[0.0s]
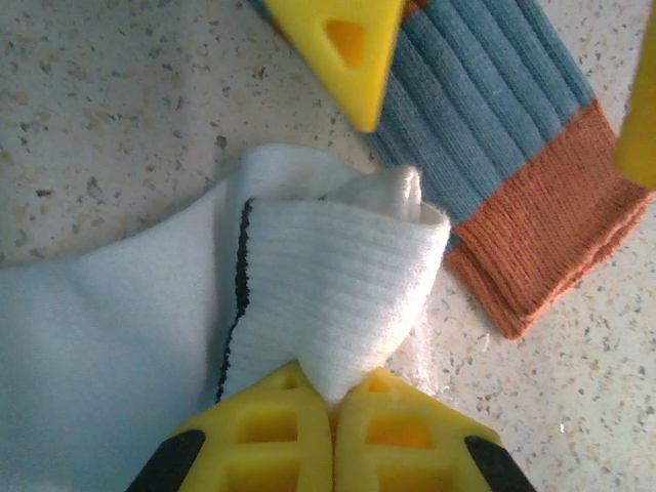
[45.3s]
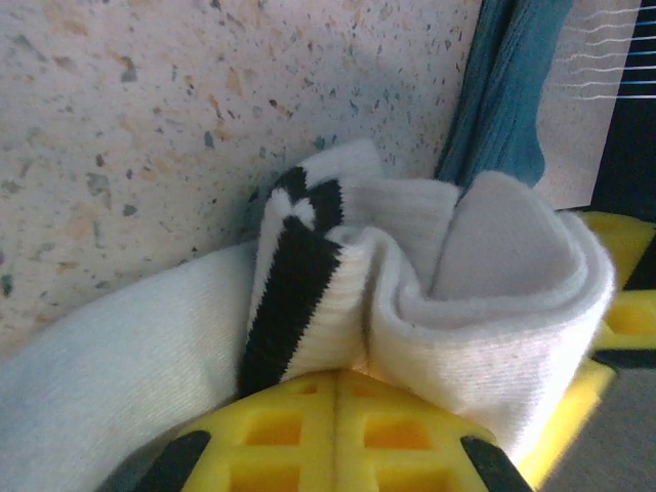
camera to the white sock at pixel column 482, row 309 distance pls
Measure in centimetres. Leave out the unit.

6.2

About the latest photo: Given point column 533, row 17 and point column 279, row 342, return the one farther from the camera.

point column 533, row 17

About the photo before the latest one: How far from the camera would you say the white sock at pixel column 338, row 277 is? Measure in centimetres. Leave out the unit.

7.8

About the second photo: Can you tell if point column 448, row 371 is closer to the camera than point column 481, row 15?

yes

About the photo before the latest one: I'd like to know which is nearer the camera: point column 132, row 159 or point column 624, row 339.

point column 132, row 159

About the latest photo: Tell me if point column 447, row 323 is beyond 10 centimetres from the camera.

no

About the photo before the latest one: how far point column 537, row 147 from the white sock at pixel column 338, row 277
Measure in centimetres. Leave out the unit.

9.3

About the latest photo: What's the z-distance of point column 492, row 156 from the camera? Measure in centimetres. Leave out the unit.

15.4

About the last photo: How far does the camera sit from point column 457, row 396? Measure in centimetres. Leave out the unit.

6.3

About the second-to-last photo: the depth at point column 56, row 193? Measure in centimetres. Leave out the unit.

10.5

